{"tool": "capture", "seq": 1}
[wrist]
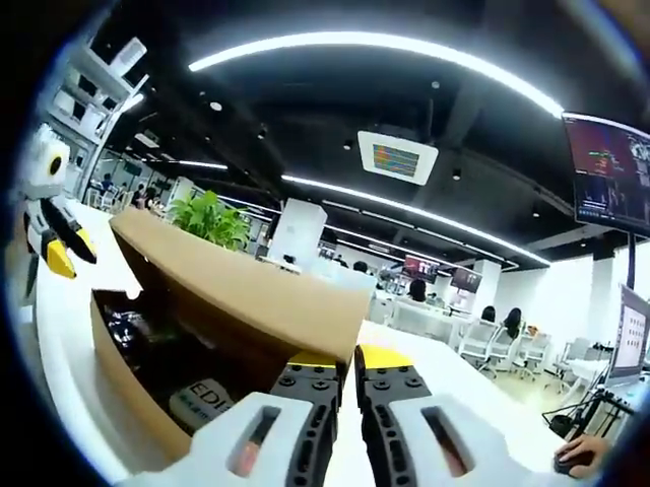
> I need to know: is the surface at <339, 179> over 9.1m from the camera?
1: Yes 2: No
2
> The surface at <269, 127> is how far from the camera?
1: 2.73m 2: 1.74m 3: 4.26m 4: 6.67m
1
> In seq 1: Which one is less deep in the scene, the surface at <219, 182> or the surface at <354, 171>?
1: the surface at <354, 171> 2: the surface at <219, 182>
1
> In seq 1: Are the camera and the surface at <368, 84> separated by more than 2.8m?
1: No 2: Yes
1
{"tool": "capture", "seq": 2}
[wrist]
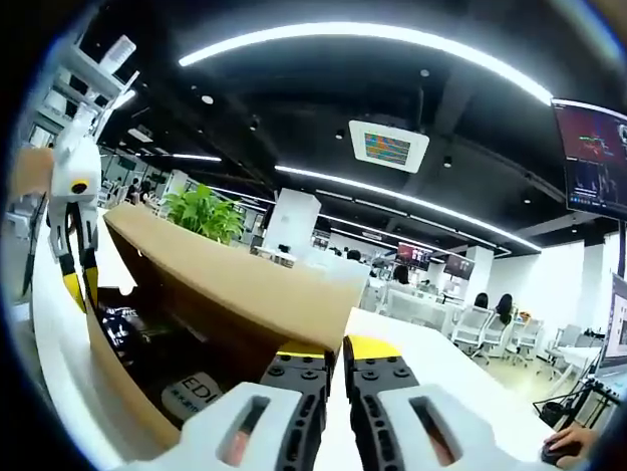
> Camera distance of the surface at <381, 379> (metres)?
0.06m
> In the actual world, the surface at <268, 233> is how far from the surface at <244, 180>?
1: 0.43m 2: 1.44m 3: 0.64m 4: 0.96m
2
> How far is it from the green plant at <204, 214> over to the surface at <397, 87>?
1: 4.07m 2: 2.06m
2
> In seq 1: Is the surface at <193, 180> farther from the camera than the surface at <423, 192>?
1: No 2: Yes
2
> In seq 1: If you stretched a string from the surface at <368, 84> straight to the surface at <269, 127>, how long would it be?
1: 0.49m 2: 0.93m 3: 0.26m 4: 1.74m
4
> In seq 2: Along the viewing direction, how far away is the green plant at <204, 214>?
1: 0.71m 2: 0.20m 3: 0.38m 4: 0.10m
1
